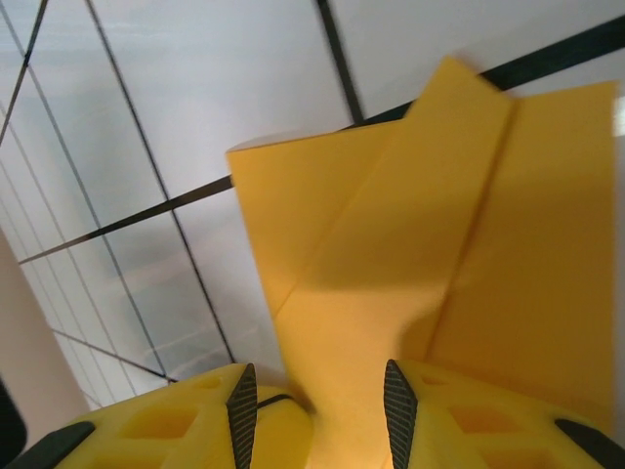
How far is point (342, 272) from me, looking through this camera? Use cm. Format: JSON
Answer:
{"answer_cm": 10.1}
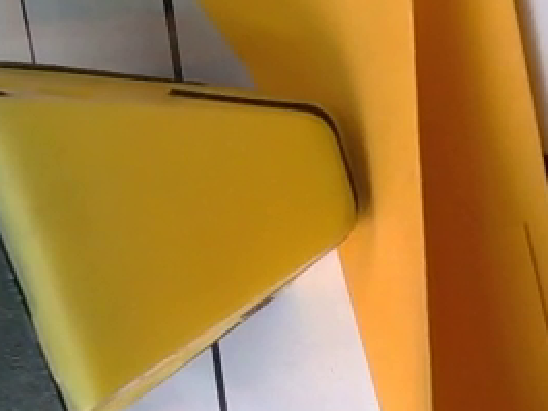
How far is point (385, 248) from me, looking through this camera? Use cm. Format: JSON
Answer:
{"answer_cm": 9.5}
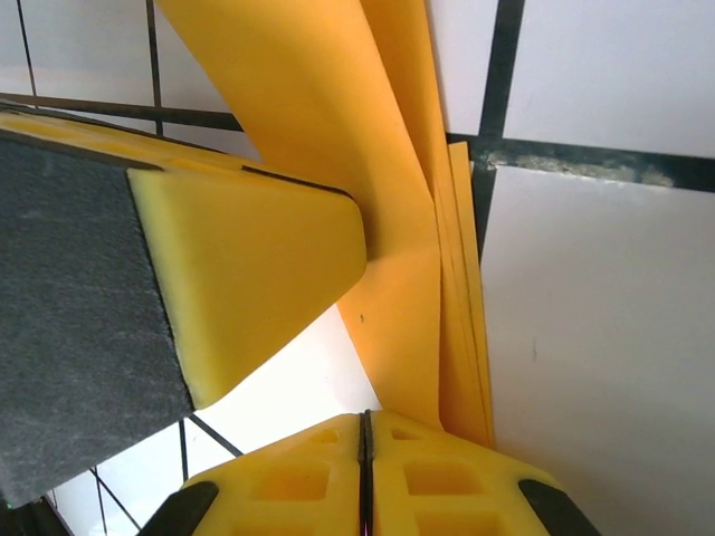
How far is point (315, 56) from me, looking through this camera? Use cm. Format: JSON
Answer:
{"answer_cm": 7.8}
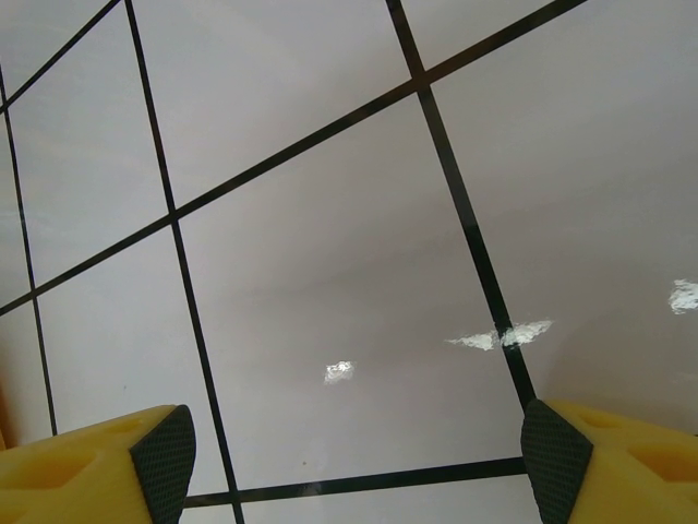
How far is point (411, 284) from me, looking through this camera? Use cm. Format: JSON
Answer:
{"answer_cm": 11.5}
